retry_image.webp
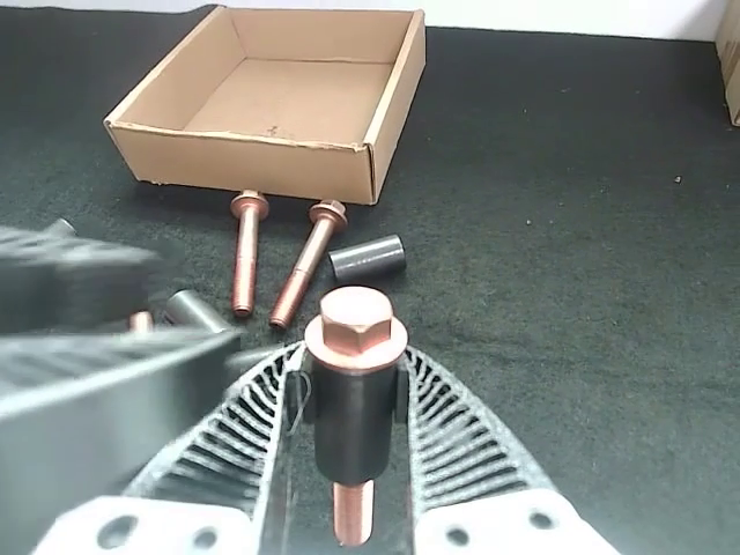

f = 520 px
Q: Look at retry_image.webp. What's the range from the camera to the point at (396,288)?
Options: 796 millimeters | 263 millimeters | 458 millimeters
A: 263 millimeters
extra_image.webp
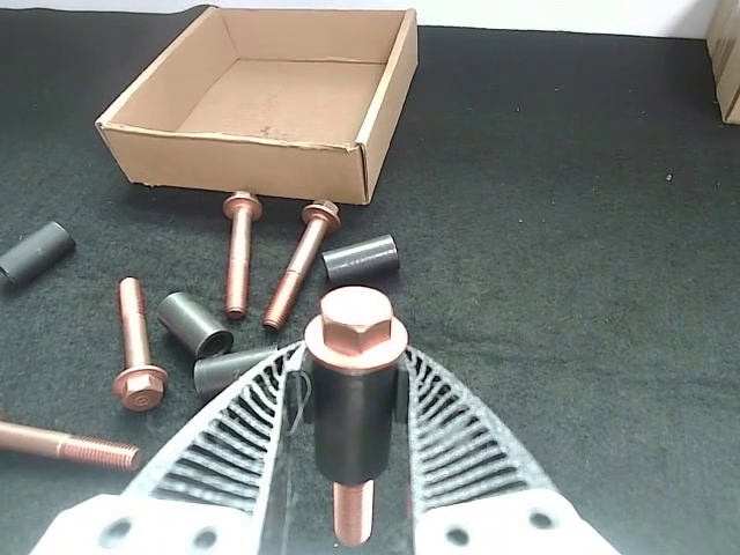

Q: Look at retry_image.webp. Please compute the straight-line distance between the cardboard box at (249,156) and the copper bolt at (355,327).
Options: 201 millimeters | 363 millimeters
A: 201 millimeters
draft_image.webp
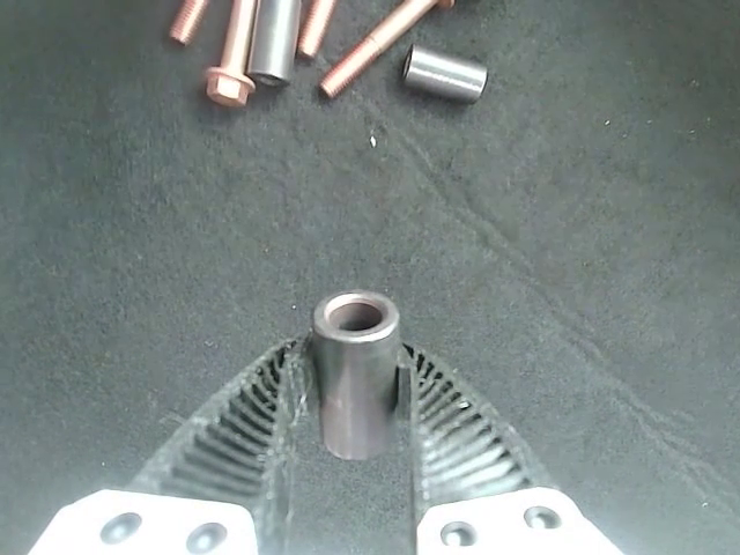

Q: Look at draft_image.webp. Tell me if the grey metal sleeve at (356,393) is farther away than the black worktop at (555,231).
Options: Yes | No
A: No
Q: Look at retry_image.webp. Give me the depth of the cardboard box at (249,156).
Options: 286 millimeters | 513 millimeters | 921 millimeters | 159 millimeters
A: 286 millimeters
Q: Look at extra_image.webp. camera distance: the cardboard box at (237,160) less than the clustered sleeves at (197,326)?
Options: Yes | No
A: No
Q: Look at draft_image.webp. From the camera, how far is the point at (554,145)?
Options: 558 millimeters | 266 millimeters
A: 266 millimeters
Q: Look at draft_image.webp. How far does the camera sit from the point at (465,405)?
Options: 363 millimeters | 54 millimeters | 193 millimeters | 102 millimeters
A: 102 millimeters
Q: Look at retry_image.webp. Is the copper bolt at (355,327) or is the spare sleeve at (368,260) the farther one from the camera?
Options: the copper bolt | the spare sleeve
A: the spare sleeve
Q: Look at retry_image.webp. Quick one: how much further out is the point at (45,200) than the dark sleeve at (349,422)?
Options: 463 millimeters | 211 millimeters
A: 211 millimeters
